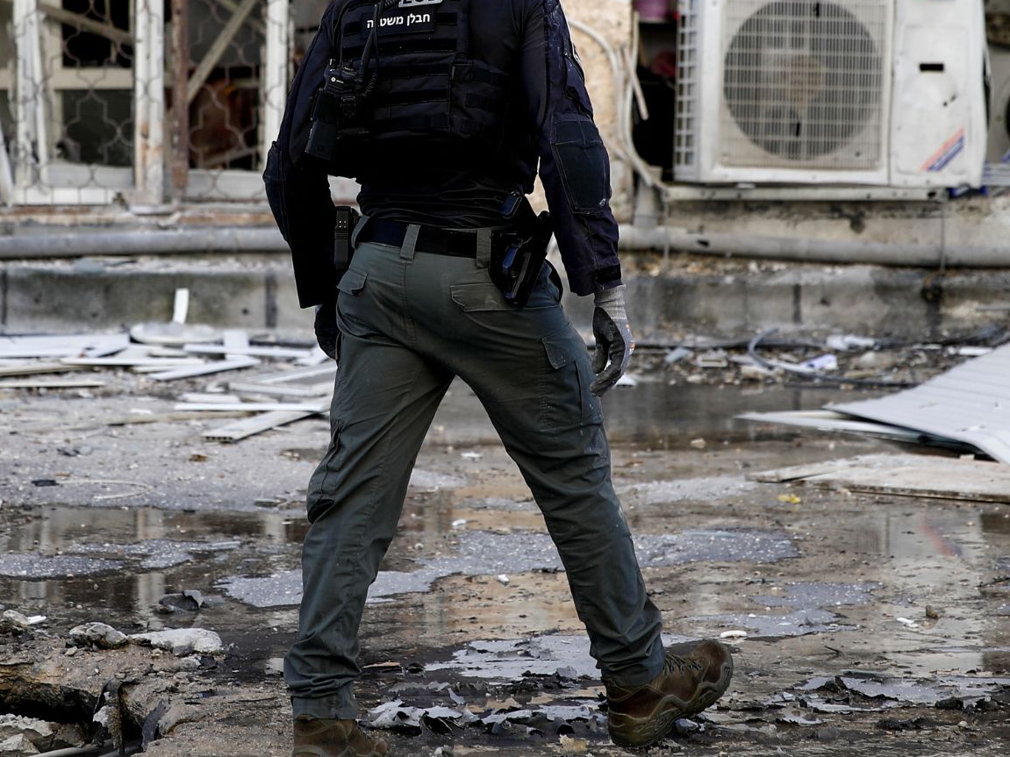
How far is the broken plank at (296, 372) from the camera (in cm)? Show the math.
Edge pixels: (248, 382), (335, 363)
Physical span ≈ 40.4 cm
Apparent span = √((335 - 248)² + (382 - 363)²) = 89 px
Focal length ≈ 3200 px
Distance from the camera = focal length · physical span / apparent span = 3200 · 40.4 / 89 = 1452.6 cm
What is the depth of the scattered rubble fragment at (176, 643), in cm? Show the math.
Edge pixels: (132, 640), (219, 636)
Physical span ≈ 19.8 cm
Apparent span = √((219 - 132)² + (640 - 636)²) = 87 px
Distance from the camera = focal length · physical span / apparent span = 3200 · 19.8 / 87 = 728.3 cm
